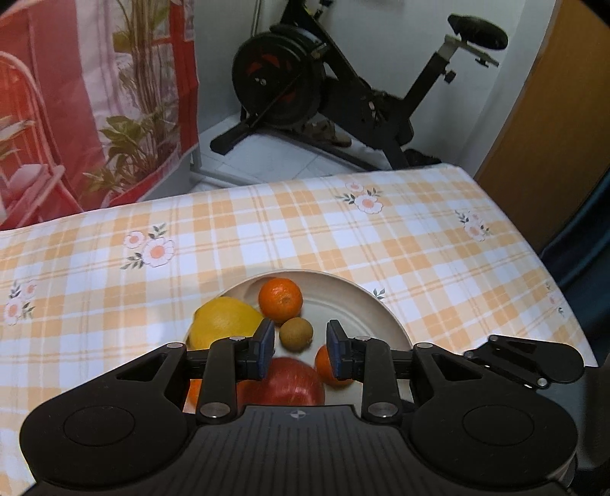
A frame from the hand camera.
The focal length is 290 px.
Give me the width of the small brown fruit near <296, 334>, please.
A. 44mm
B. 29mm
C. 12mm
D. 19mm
B.
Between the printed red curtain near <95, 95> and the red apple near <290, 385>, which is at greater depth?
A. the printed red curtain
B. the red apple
A.
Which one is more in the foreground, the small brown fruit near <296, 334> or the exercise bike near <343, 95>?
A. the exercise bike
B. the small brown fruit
B.
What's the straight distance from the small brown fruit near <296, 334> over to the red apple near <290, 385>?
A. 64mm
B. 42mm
A.
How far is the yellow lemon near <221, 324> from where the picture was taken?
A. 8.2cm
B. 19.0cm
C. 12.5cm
B.
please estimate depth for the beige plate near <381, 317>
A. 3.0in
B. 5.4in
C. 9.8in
C.
